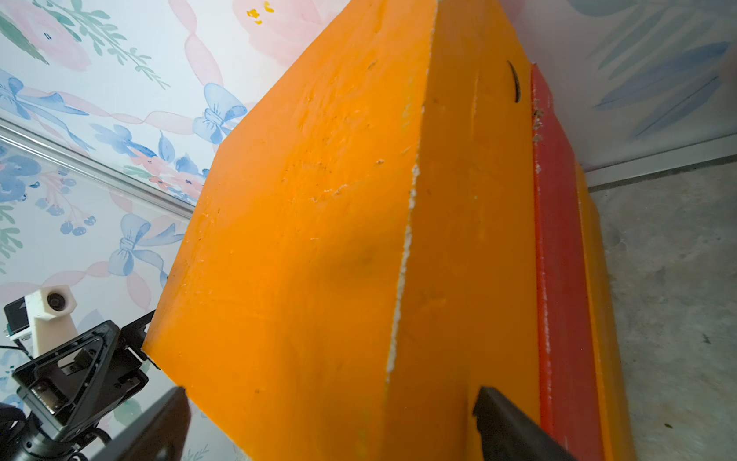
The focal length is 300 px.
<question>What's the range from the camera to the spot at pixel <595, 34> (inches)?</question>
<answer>Depth: 11.0 in.</answer>
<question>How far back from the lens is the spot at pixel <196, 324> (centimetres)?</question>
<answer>20.6 cm.</answer>
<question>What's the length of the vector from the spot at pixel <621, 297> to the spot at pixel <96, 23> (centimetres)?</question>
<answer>Around 66.8 cm, point to point.</answer>
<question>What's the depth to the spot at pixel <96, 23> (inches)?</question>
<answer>Depth: 13.1 in.</answer>
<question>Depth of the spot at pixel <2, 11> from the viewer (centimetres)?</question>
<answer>Looks like 33.0 cm.</answer>
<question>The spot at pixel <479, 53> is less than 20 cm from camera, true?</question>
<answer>Yes</answer>
